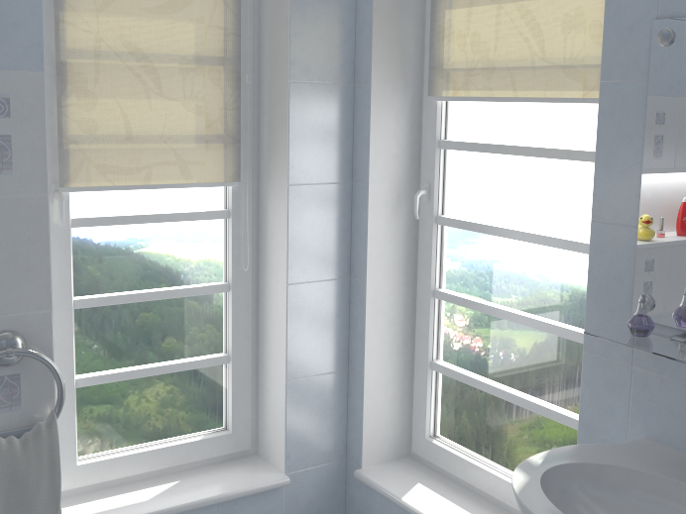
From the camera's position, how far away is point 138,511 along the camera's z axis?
2761 mm

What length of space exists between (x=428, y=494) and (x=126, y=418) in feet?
3.36

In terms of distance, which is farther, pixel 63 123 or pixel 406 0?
pixel 406 0

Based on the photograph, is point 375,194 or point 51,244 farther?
point 375,194

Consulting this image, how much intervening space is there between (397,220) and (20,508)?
57.6 inches

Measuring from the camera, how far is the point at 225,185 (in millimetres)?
2944

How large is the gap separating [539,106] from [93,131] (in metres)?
1.34

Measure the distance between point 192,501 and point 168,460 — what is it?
0.23 m

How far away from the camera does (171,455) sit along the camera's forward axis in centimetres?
301

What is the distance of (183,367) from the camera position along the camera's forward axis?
9.83 ft

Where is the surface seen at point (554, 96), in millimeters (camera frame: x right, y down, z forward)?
(593, -450, 2436)

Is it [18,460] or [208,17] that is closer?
[18,460]

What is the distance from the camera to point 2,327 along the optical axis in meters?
2.46

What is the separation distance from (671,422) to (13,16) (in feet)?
6.38

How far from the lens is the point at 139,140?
2.76 meters

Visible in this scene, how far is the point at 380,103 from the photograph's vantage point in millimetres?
2904

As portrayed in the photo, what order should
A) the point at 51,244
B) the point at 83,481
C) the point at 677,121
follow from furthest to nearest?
the point at 83,481, the point at 51,244, the point at 677,121

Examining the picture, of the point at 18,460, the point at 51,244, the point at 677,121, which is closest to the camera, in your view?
the point at 677,121

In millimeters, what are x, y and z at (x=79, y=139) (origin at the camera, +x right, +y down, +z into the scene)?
(-790, -355, 2660)

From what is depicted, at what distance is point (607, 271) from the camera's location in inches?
82.9

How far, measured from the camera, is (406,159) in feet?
9.84

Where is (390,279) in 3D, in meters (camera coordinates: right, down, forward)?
(0.16, 0.08, 3.04)

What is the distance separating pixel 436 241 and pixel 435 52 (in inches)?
24.7
